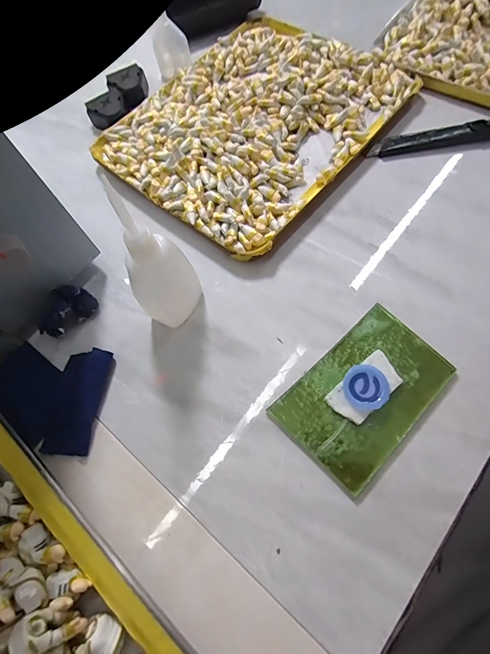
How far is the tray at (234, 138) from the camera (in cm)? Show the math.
Edge pixels: (379, 50), (202, 235)
Actual span ~ 22.7 cm
Apparent span = sqrt((379 - 202)**2 + (235 - 50)**2) = 256 px
Focal length ~ 340 px
Depth = focal length * actual span / apparent span = 340 * 22.7 / 256 = 30.1 cm
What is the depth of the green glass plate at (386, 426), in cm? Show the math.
Edge pixels: (422, 339), (309, 456)
Actual span ~ 10.1 cm
Apparent span = sqrt((422 - 309)**2 + (456 - 339)**2) = 163 px
Depth = focal length * actual span / apparent span = 340 * 10.1 / 163 = 21.1 cm
